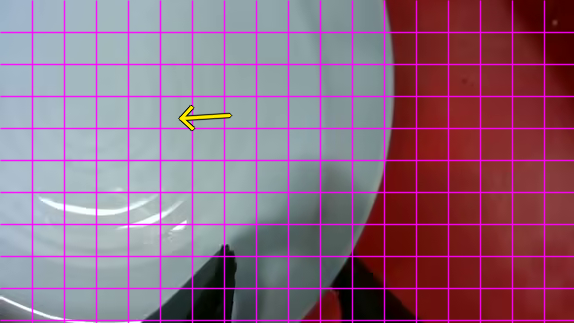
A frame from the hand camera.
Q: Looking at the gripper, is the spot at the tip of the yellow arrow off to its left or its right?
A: left
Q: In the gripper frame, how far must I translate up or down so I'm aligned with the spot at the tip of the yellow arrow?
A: 4 cm up
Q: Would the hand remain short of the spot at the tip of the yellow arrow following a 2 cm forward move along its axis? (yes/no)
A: yes
